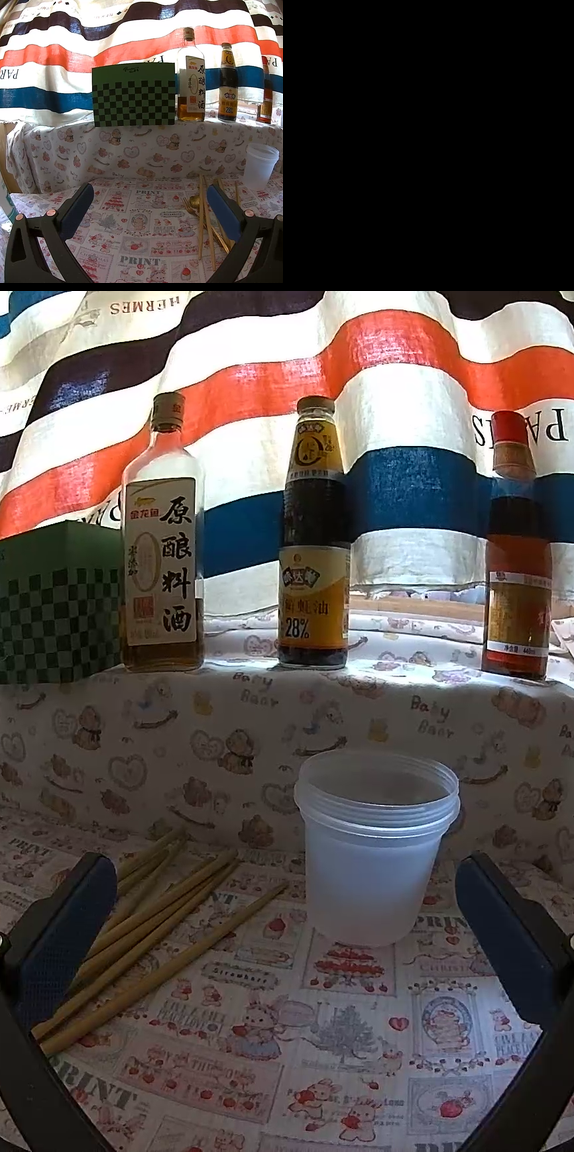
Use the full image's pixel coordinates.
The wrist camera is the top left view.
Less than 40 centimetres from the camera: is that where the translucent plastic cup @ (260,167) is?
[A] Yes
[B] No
A
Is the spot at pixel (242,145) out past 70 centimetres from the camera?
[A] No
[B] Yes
A
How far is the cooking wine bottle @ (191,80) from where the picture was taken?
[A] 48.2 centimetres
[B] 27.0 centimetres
B
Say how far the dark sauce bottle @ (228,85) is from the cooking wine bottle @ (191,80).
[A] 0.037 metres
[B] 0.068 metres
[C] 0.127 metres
C
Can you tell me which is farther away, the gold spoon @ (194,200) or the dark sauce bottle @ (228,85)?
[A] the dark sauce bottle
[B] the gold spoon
A
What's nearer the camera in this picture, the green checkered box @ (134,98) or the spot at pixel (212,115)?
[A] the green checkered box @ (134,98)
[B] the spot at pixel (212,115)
A
